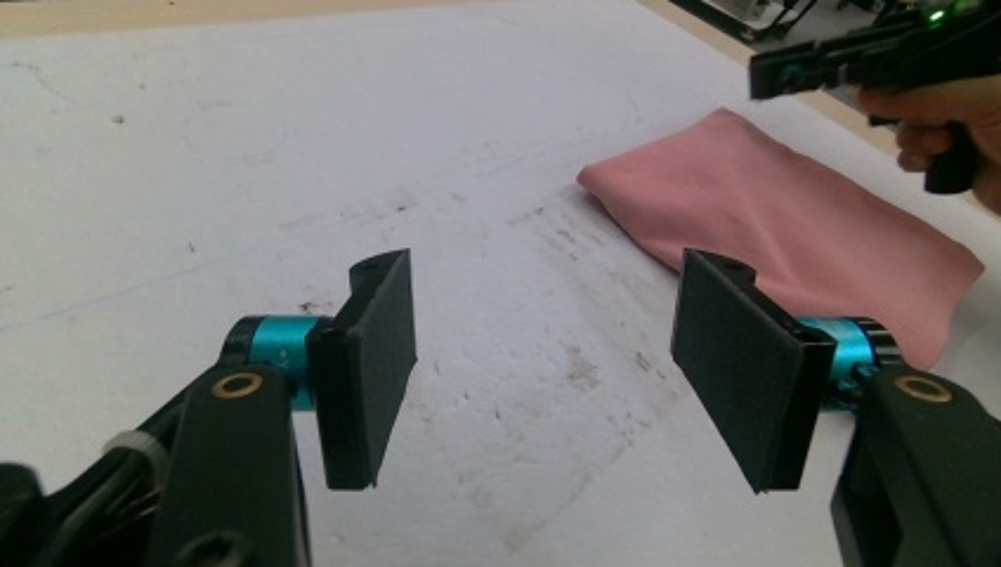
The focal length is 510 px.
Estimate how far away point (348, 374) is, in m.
0.075
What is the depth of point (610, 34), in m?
0.484
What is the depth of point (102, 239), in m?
0.208
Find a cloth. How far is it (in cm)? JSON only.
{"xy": [789, 232], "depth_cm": 30.9}
